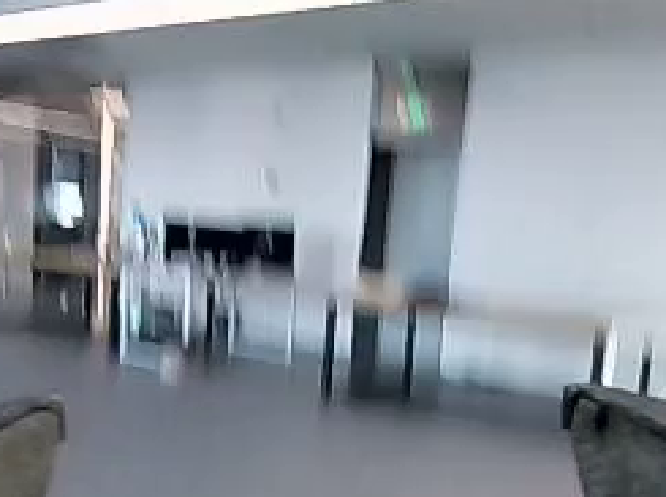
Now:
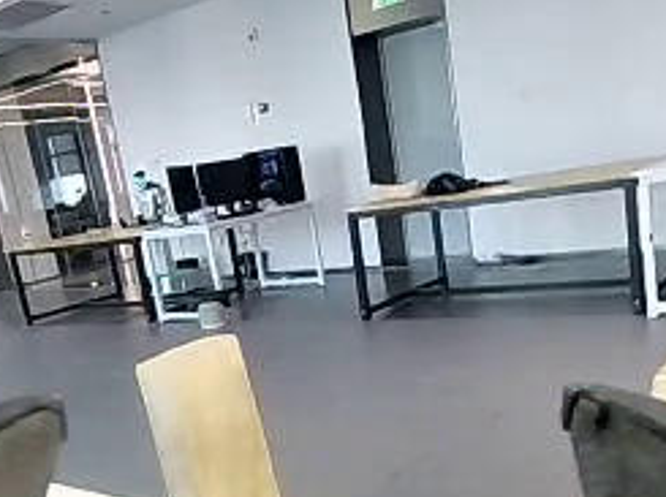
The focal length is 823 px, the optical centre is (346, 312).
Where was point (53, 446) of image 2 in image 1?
on the gripper
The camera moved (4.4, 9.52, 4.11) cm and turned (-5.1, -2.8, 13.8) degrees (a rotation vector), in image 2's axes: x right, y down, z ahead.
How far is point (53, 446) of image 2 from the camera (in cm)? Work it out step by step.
Match in image 1: it moves with the camera, so can't triangulate
Estimated depth ≈ 9.8 cm
